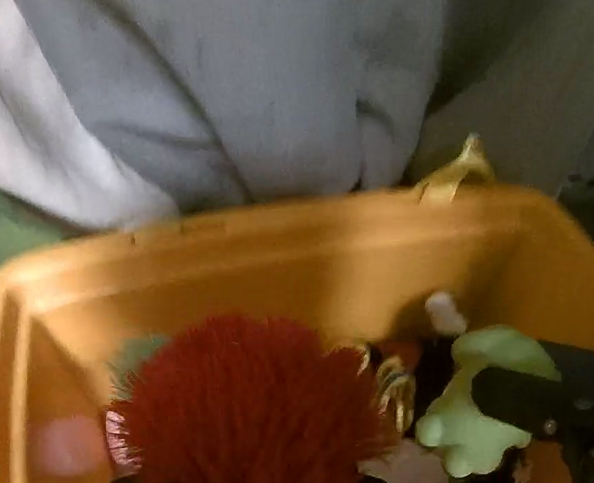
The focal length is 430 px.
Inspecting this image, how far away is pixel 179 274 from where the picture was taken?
17.1cm

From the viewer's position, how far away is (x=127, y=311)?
172 millimetres

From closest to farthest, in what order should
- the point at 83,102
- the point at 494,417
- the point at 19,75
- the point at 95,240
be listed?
the point at 494,417, the point at 95,240, the point at 19,75, the point at 83,102

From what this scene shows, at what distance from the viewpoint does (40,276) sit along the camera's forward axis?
0.150m

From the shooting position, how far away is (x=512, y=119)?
0.639ft

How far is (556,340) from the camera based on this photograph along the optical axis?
20.2 centimetres

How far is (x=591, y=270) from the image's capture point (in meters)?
0.186

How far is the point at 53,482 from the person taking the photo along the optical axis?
12.1 centimetres

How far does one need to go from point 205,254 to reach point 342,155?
9.4 cm

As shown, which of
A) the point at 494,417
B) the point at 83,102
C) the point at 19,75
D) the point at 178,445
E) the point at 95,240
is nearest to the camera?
the point at 178,445

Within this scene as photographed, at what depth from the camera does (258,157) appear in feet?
0.688

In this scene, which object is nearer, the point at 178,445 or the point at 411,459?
the point at 178,445

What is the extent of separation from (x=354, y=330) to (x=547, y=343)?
0.109 metres

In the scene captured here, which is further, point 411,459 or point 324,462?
point 411,459

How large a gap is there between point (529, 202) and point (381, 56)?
111 mm

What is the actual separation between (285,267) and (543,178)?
0.568 feet

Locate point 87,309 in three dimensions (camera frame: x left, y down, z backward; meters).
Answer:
(0.088, 0.026, -0.163)

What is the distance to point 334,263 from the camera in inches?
7.65

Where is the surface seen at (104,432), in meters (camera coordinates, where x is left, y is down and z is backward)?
(0.106, 0.103, -0.201)

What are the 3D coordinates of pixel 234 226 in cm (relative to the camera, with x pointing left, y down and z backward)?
(2.5, -0.6, -17.5)

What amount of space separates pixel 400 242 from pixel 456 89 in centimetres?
9.4

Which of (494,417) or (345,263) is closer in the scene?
(494,417)

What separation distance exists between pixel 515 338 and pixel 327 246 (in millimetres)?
89
